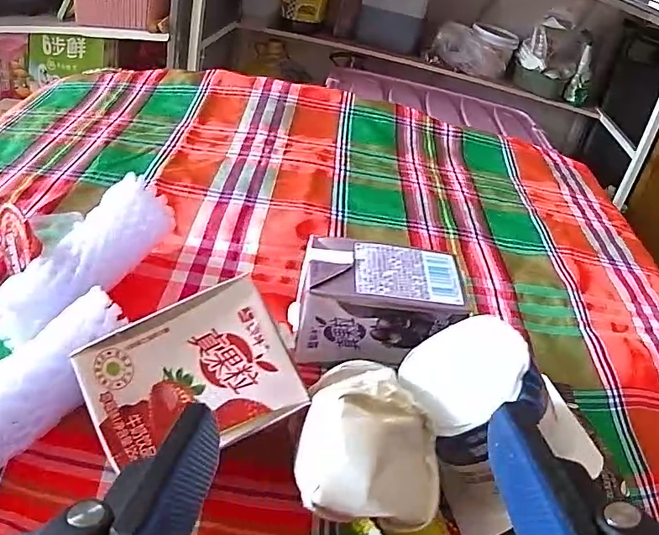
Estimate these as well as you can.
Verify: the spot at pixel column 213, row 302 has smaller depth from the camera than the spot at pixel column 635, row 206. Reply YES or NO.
YES.
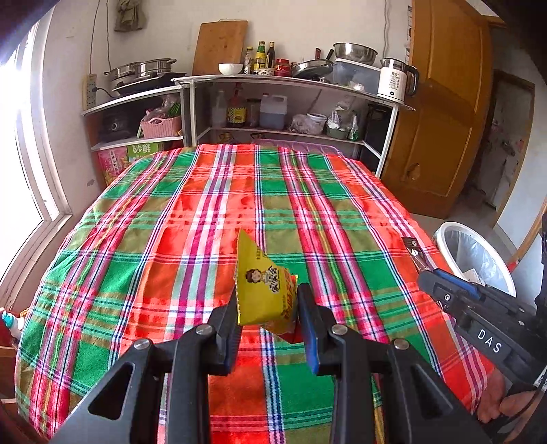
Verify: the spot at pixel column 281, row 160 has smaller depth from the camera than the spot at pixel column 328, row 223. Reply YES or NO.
NO.
